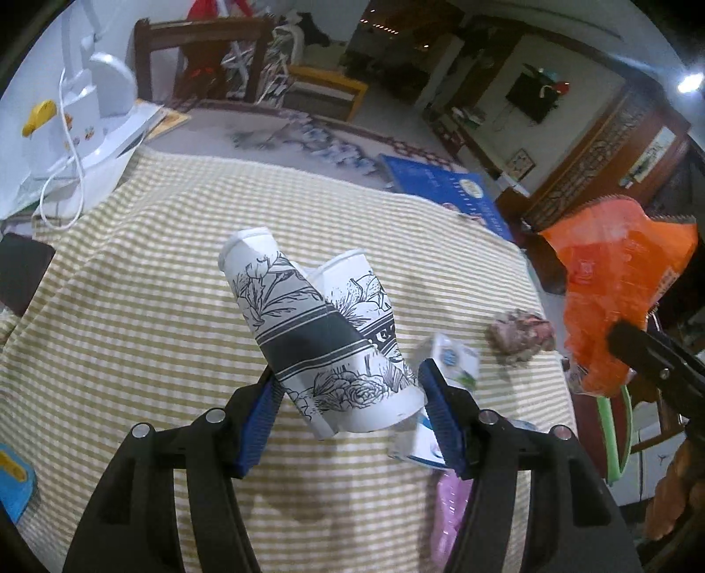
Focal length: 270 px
(1) Which lies at the greater depth: point x=311, y=79 or the checked cloth @ x=154, y=309?
A: point x=311, y=79
B: the checked cloth @ x=154, y=309
Solution: A
(2) So how far away from us is point x=297, y=128 in this picture?
A: 16.3 inches
B: 7.5 inches
C: 35.4 inches
Solution: A
(3) Is distance camera to point x=262, y=323 smaller than 2 inches?
A: Yes
B: No
Solution: B
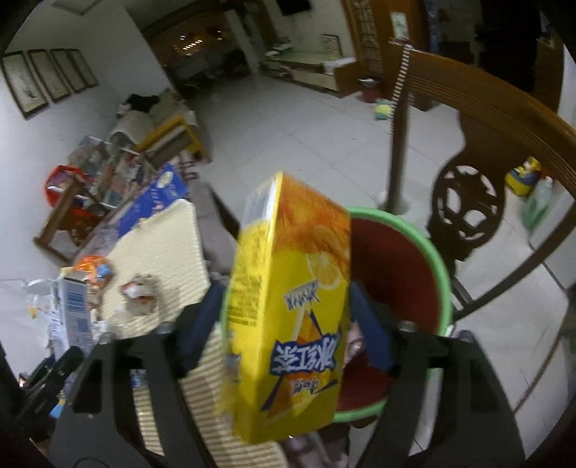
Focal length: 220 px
(4) Which lies at the greater depth: the red bin @ x=400, y=274 or the carved wooden chair @ x=468, y=216?
A: the red bin
B: the carved wooden chair
Solution: B
(5) So how far away from us is point x=248, y=172 in this picture?
A: 46.2 inches
B: 99.9 inches
C: 68.0 inches
Solution: C
(6) Is distance camera to point x=288, y=391 smaller than 5 inches?
A: No
B: Yes
Solution: B
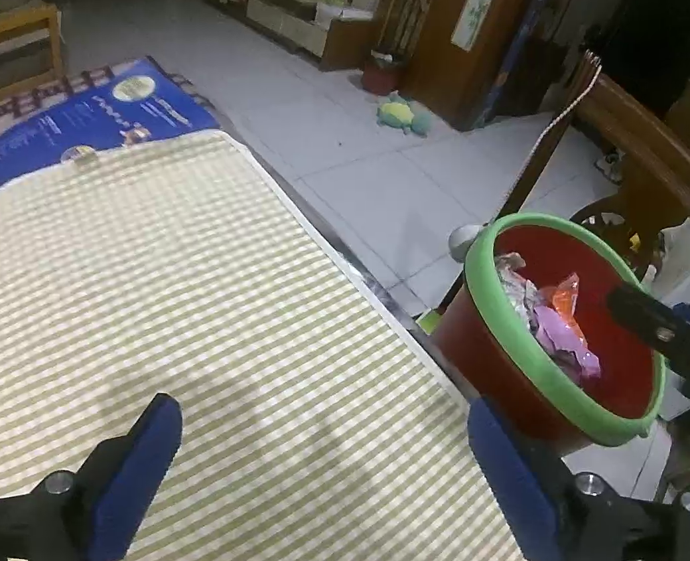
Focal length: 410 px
(7) Which lies at the greater depth: the yellow striped tablecloth @ x=93, y=311 or the pink wrapper @ x=564, y=337?
A: the pink wrapper
B: the yellow striped tablecloth
Solution: A
(8) So how far away from us is the green toy @ x=402, y=115 in this picture?
A: 39.7 inches
B: 157.9 inches
C: 314.9 inches
D: 79.1 inches
Solution: D
(9) Is distance camera to the wooden chair @ x=664, y=164 smaller than 33 inches?
A: No
B: Yes
Solution: B
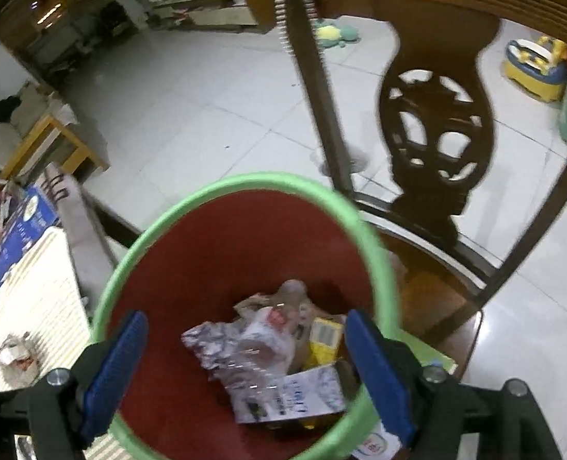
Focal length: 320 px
(10) Which lies at the greater depth: the white carton @ x=295, y=400 or point x=183, y=429?
A: point x=183, y=429
B: the white carton @ x=295, y=400
Solution: B
(11) So how far away from us is point x=14, y=48 in this picture?
A: 71.0 inches
B: 117.7 inches
Solution: B
(12) Is distance camera to the crumpled paper wad @ x=210, y=343 smaller than 20 inches?
A: Yes
B: No
Solution: A
